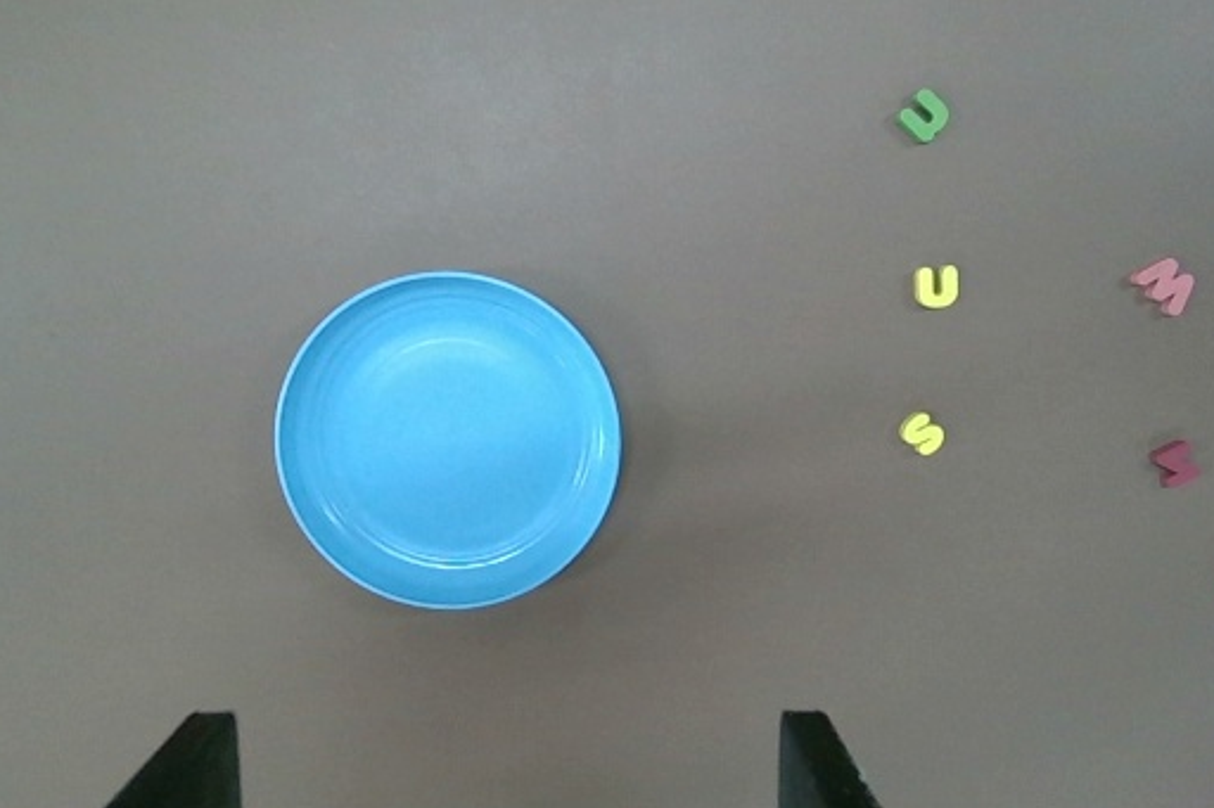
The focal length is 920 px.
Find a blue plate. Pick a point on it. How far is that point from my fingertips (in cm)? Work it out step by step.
Where the fingertips would meet: at (511, 731), depth ≈ 16.4 cm
Blue plate: at (449, 415), depth ≈ 54.2 cm
Forward = object depth − fingertip depth = 54.2 − 16.4 = 37.8 cm
Right of the fingertips ≈ -6.0 cm
Down from the fingertips ≈ -4.4 cm
Straight-line distance = √(forward² + right² + down²) = √(37.8² + (-6.0)² + (-4.4)²) = 38.5 cm
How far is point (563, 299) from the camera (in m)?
0.54
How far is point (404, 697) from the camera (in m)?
0.57
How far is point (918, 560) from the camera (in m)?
0.57
